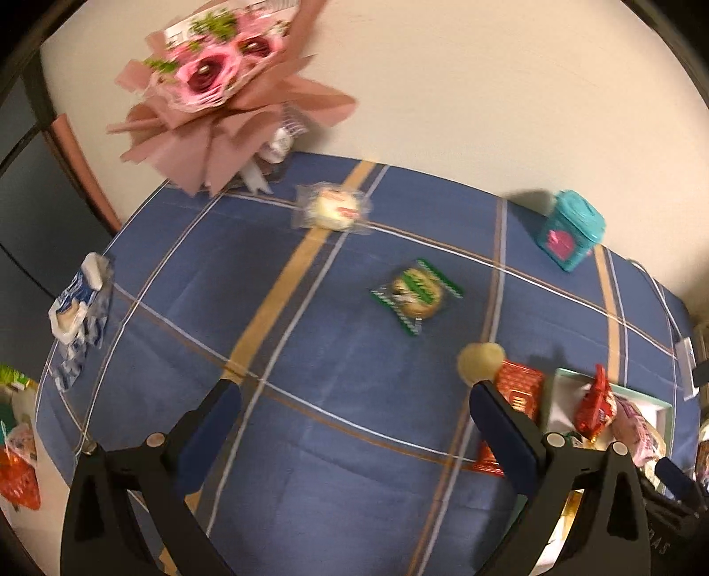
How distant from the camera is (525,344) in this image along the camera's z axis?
253 millimetres

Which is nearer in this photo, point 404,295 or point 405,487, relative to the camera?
point 405,487

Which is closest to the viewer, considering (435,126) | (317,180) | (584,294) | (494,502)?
(494,502)

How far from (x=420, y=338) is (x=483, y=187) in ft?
0.939

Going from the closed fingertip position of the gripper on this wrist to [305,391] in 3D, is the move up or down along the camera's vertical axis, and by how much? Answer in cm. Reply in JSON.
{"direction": "down", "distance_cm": 4.6}

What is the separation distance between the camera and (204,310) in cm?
28.5

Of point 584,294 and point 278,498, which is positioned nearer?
point 278,498

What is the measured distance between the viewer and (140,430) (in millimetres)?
213

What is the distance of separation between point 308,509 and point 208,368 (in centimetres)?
17.2

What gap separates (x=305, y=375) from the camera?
0.249 metres

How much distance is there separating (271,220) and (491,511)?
1.405ft

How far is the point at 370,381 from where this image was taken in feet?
0.803

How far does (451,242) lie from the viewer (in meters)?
0.322

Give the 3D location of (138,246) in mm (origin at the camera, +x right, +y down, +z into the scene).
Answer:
(-364, -99, 348)

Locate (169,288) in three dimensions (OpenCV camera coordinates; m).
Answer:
(-0.244, -0.021, 0.302)

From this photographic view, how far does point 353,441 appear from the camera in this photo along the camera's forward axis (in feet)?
0.717

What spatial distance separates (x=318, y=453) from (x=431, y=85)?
1.498 feet

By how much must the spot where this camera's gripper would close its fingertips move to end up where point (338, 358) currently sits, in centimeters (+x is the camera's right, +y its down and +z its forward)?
(-1.4, 1.7, 12.6)

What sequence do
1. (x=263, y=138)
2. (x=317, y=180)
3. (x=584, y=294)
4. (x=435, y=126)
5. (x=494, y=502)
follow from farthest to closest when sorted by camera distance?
(x=317, y=180) > (x=435, y=126) > (x=584, y=294) > (x=263, y=138) > (x=494, y=502)

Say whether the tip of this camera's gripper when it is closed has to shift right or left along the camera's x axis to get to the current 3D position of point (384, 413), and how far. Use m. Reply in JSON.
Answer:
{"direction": "right", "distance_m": 0.029}

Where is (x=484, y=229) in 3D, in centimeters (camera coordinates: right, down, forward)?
(17.9, -10.2, 33.3)

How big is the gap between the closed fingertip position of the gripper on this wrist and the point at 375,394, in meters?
0.120

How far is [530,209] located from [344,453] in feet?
1.453

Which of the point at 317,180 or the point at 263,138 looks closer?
the point at 263,138

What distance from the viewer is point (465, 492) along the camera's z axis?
7.40 inches

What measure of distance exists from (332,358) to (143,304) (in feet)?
0.901

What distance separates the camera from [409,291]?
269 mm
